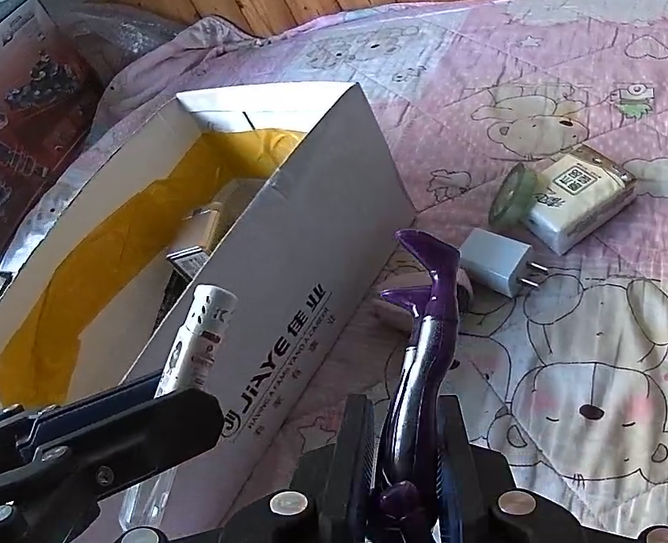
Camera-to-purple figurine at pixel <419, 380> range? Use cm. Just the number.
10.0
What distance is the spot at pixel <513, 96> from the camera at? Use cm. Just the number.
40.6
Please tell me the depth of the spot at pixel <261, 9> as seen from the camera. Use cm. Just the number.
73.3
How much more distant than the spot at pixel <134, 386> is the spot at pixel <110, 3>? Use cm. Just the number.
65.9
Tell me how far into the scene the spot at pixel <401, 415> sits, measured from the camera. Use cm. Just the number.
9.8
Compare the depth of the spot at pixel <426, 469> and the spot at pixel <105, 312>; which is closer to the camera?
spot at pixel <426, 469>
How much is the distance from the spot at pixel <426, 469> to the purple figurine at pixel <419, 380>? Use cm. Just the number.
1.9
